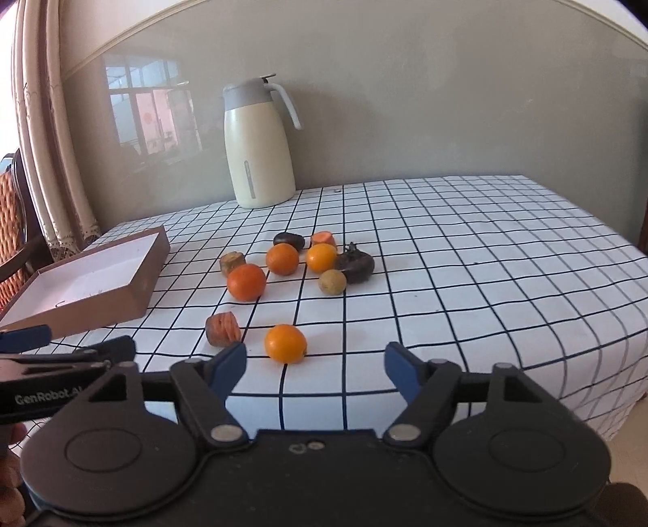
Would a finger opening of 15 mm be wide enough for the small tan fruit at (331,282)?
No.
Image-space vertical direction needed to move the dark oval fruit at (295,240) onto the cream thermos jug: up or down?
Up.
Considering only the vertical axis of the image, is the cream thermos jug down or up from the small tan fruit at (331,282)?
Up.
